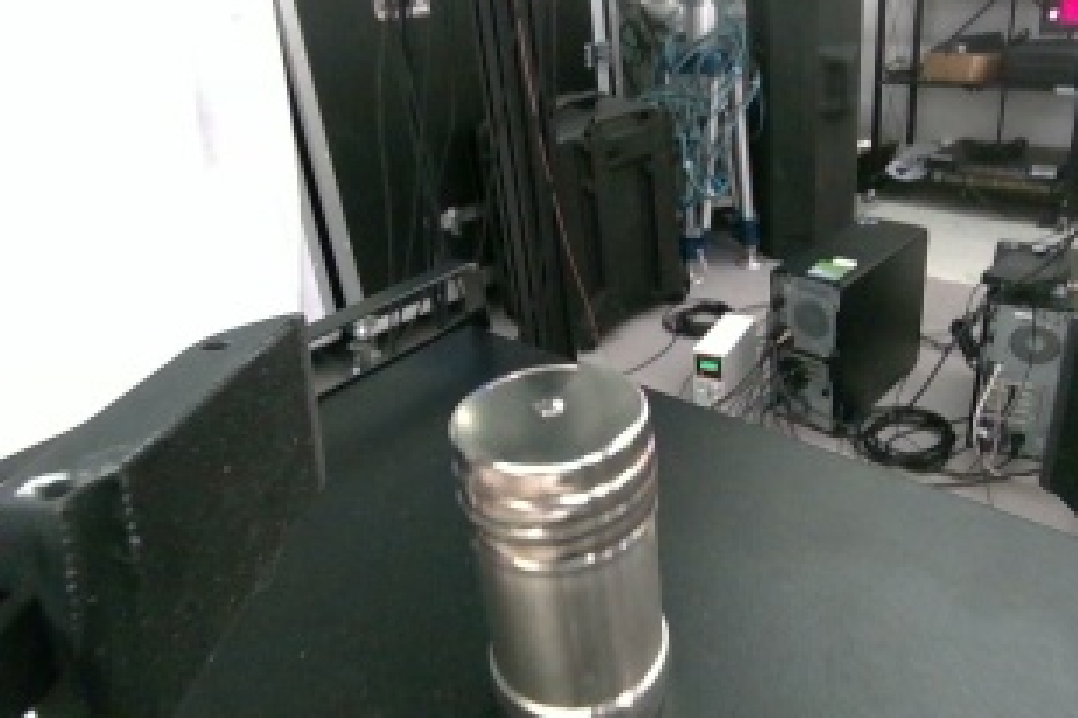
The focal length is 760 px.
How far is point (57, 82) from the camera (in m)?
1.363
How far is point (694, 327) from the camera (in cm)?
211.9
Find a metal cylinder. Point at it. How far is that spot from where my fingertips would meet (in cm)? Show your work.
Where the fingertips would meet: at (668, 339), depth ≈ 11.2 cm
Metal cylinder: at (561, 551), depth ≈ 14.3 cm
Ahead = object depth − fingertip depth = 14.3 − 11.2 = 3.1 cm
Right of the fingertips ≈ -1.8 cm
Down from the fingertips ≈ 4.2 cm
Distance = √(ahead² + right² + down²) = √(3.1² + (-1.8)² + 4.2²) = 5.5 cm
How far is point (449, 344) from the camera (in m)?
0.355
